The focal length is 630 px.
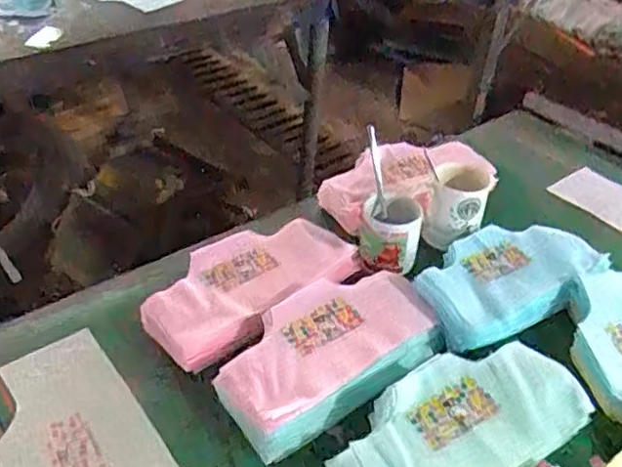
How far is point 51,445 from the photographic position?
67.9cm

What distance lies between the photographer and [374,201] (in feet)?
3.004

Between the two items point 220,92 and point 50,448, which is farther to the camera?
point 220,92

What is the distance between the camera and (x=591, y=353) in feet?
2.517

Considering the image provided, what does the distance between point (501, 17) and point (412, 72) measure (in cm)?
83.2

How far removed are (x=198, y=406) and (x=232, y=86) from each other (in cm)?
220.7

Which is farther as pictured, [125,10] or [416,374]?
[125,10]

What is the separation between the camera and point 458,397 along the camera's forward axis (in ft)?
2.295

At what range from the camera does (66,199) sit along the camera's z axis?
1922 millimetres

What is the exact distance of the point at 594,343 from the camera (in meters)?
0.775

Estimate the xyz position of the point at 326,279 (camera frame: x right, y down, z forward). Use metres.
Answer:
(0.021, 0.062, 0.854)

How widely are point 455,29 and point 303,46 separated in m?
0.957

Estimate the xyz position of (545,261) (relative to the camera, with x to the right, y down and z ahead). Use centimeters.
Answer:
(32.4, 3.8, 87.7)

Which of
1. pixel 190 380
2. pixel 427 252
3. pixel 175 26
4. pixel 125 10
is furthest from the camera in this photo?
pixel 175 26

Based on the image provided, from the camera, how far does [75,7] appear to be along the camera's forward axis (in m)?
1.499

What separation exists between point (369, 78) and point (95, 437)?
2.382 m

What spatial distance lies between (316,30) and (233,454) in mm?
1418

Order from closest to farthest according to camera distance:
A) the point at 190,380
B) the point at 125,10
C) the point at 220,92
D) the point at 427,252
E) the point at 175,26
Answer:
1. the point at 190,380
2. the point at 427,252
3. the point at 125,10
4. the point at 175,26
5. the point at 220,92

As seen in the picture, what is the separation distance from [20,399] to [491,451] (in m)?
0.518

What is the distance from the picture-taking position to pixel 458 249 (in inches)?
35.16

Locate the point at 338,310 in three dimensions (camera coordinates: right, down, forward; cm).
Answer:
(3.4, 9.6, 79.9)

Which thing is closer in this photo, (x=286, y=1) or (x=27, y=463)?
(x=27, y=463)

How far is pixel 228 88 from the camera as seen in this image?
2.767 m
